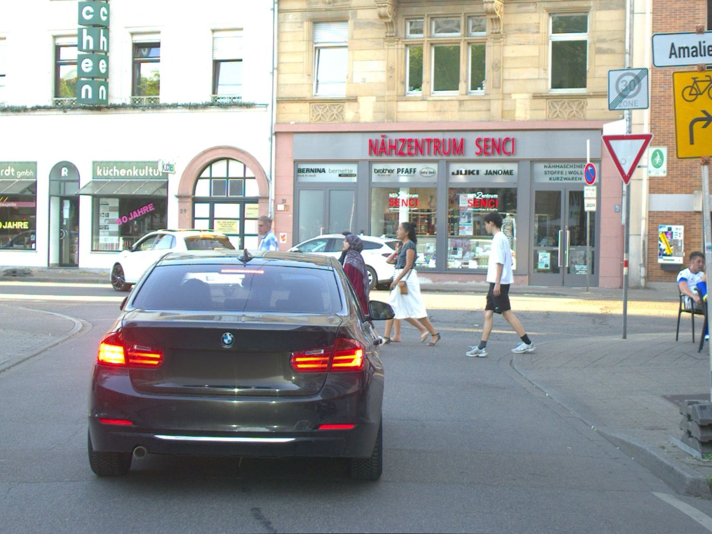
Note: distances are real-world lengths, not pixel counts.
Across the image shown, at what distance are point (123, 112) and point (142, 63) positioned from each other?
5.34 feet

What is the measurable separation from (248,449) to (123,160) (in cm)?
4035

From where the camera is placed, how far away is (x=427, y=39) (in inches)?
1739

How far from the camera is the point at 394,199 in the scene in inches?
1831

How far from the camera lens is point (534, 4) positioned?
43.0m

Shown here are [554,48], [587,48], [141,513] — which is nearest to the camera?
[141,513]

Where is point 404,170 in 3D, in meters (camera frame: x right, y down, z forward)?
(1.43, -2.80, 44.56)

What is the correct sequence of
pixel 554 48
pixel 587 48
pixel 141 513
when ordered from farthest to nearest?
1. pixel 587 48
2. pixel 554 48
3. pixel 141 513

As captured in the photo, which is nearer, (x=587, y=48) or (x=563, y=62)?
(x=563, y=62)

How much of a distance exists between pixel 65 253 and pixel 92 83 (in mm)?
5534

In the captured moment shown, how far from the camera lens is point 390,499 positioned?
29.3 feet

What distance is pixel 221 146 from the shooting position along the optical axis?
46.7 meters

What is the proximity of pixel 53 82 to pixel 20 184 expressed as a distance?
3410mm

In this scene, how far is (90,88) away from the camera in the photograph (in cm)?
4918

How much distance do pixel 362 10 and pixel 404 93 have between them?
2.83 metres

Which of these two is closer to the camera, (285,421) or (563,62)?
(285,421)

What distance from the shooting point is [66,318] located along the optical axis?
2586cm

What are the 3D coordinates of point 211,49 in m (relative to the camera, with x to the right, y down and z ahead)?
(-4.45, -6.64, 46.78)

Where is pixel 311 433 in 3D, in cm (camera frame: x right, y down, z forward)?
(-25, 92, 844)

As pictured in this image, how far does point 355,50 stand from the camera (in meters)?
49.9

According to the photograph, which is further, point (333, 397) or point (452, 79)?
point (452, 79)

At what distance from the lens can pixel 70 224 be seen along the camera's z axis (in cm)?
4923

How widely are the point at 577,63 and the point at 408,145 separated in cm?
745
